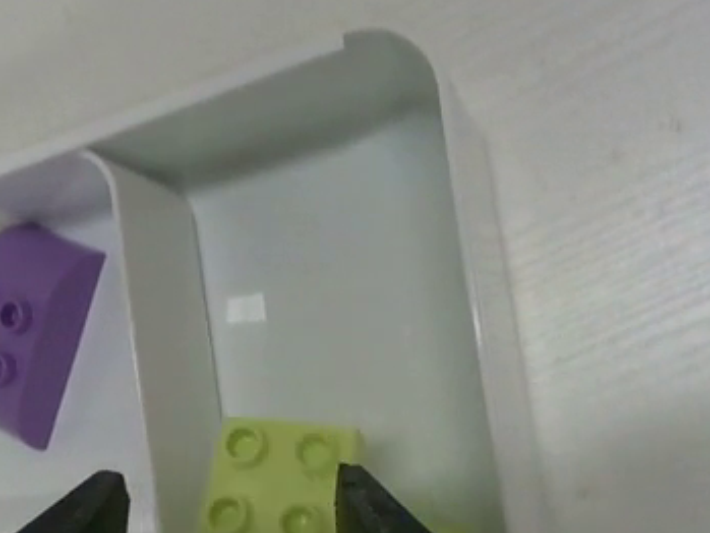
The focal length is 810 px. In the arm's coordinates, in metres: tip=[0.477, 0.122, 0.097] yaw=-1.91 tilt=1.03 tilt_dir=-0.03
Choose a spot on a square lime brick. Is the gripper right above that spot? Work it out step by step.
Square lime brick: pixel (269, 499)
Spot straight below the gripper: (307, 479)
Error right in the image ≈ -0.009 m
Error up in the image ≈ -0.004 m
Image right, in the arm's axes = (cos(yaw), sin(yaw)) = (cos(-1.91), sin(-1.91)) = (-0.333, -0.943)
Image up, in the arm's axes = (-sin(yaw), cos(yaw)) = (0.943, -0.333)
Move = error right * image right + error up * image up = -0.009 * (-0.333, -0.943) + (-0.004) * (0.943, -0.333) = (-0.001, 0.010) m
Target = tip + move = (0.477, 0.122) + (-0.001, 0.010) = (0.476, 0.132) m
Length of the move = sqrt((-0.001)^2 + 0.010^2) = 0.010 m
Lined up (within 0.02 m)? 0.010 < 0.02, so yes
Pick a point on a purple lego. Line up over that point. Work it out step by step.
Purple lego: pixel (25, 295)
Spot straight below the gripper: (307, 479)
Error right in the image ≈ -0.087 m
Error up in the image ≈ 0.051 m
Image right, in the arm's axes = (cos(yaw), sin(yaw)) = (cos(-1.91), sin(-1.91)) = (-0.333, -0.943)
Image up, in the arm's axes = (-sin(yaw), cos(yaw)) = (0.943, -0.333)
Move = error right * image right + error up * image up = -0.087 * (-0.333, -0.943) + 0.051 * (0.943, -0.333) = (0.077, 0.065) m
Target = tip + move = (0.477, 0.122) + (0.077, 0.065) = (0.554, 0.187) m
Length of the move = sqrt(0.077^2 + 0.065^2) = 0.101 m
Lined up before moving (within 0.02 m)? 0.101 >= 0.02, so no
